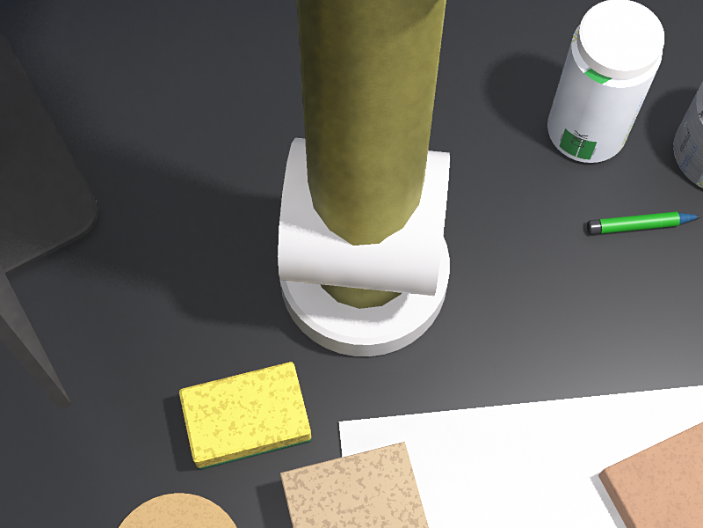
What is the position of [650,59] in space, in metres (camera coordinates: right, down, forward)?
(0.210, -0.143, 0.820)

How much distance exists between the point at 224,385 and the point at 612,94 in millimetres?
350

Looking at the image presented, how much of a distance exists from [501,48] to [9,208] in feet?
1.393

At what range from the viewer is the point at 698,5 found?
100.5 cm

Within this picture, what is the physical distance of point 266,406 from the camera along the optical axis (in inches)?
33.08

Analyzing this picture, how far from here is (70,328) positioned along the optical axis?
2.926ft

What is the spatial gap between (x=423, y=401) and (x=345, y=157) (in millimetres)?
268

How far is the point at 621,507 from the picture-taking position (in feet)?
2.693

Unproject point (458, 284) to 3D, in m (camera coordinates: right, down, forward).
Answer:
(0.083, 0.016, 0.905)

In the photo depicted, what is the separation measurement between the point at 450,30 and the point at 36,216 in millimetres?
377

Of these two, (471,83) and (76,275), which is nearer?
(76,275)

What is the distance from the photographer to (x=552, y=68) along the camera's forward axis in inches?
38.63

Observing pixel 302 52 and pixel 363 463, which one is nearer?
pixel 302 52

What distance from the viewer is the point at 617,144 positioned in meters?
0.923

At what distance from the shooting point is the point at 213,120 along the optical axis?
962 mm

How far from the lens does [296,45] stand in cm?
99.1

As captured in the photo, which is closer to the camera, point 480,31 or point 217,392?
point 217,392

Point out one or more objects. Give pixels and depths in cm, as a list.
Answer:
- jar (605, 79): 83.4 cm
